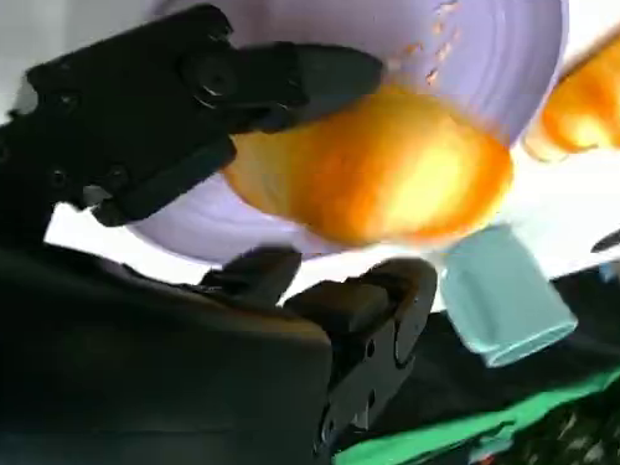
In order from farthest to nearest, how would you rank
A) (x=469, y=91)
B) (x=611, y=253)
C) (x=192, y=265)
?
1. (x=611, y=253)
2. (x=192, y=265)
3. (x=469, y=91)

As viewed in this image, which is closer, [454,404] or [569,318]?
[569,318]

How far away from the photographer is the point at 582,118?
252mm

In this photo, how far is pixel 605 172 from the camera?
0.370m

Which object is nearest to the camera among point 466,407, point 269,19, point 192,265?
point 269,19

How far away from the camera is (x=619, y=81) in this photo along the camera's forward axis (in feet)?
0.770

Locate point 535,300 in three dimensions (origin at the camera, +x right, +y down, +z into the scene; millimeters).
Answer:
(169, 51, 355)

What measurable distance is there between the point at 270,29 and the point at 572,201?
1.103 ft

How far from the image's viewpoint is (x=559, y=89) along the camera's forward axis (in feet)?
0.823

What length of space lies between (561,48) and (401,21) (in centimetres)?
7.3

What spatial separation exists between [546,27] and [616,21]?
73 millimetres

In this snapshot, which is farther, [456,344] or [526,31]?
[456,344]

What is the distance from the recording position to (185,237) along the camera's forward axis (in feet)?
0.774

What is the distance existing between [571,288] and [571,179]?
1.992ft

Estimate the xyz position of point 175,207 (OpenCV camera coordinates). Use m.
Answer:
(-0.060, -0.011, 0.221)

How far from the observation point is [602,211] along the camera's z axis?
444 millimetres

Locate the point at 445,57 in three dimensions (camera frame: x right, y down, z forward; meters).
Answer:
(0.057, -0.074, 0.199)

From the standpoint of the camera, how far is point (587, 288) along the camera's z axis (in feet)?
2.891

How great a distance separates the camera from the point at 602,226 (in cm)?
48.0

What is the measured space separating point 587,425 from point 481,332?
359.2 cm

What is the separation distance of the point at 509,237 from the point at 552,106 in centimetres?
15.6

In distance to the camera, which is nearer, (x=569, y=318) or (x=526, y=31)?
(x=526, y=31)

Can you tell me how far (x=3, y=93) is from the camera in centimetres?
16.3
